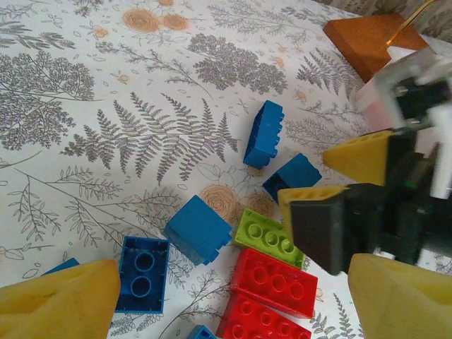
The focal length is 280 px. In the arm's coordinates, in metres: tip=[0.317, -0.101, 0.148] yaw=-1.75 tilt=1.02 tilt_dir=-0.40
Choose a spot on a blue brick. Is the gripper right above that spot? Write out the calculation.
Blue brick: pixel (143, 265)
Spot straight below the gripper: (174, 302)
Error right in the image ≈ -0.026 m
Error up in the image ≈ 0.022 m
Image right, in the arm's axes = (cos(yaw), sin(yaw)) = (cos(-1.75), sin(-1.75)) = (-0.178, -0.984)
Image up, in the arm's axes = (-sin(yaw), cos(yaw)) = (0.984, -0.178)
Move = error right * image right + error up * image up = -0.026 * (-0.178, -0.984) + 0.022 * (0.984, -0.178) = (0.026, 0.022) m
Goal = tip + move = (0.317, -0.101) + (0.026, 0.022) = (0.343, -0.079) m
Length of the move = sqrt(0.026^2 + 0.022^2) = 0.034 m
Lined up (within 0.02 m)? 0.034 >= 0.02, so no
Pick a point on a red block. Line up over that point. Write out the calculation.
Red block: pixel (273, 282)
Spot straight below the gripper: (174, 302)
Error right in the image ≈ 0.072 m
Error up in the image ≈ 0.014 m
Image right, in the arm's axes = (cos(yaw), sin(yaw)) = (cos(-1.75), sin(-1.75)) = (-0.178, -0.984)
Image up, in the arm's axes = (-sin(yaw), cos(yaw)) = (0.984, -0.178)
Move = error right * image right + error up * image up = 0.072 * (-0.178, -0.984) + 0.014 * (0.984, -0.178) = (0.001, -0.073) m
Goal = tip + move = (0.317, -0.101) + (0.001, -0.073) = (0.318, -0.174) m
Length of the move = sqrt(0.001^2 + (-0.073)^2) = 0.073 m
Lined up already (within 0.02 m)? 0.073 >= 0.02, so no
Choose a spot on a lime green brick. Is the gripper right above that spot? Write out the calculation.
Lime green brick: pixel (261, 233)
Spot straight below the gripper: (174, 302)
Error right in the image ≈ 0.067 m
Error up in the image ≈ 0.054 m
Image right, in the arm's axes = (cos(yaw), sin(yaw)) = (cos(-1.75), sin(-1.75)) = (-0.178, -0.984)
Image up, in the arm's axes = (-sin(yaw), cos(yaw)) = (0.984, -0.178)
Move = error right * image right + error up * image up = 0.067 * (-0.178, -0.984) + 0.054 * (0.984, -0.178) = (0.041, -0.076) m
Goal = tip + move = (0.317, -0.101) + (0.041, -0.076) = (0.358, -0.177) m
Length of the move = sqrt(0.041^2 + (-0.076)^2) = 0.086 m
Lined up (within 0.02 m)? 0.086 >= 0.02, so no
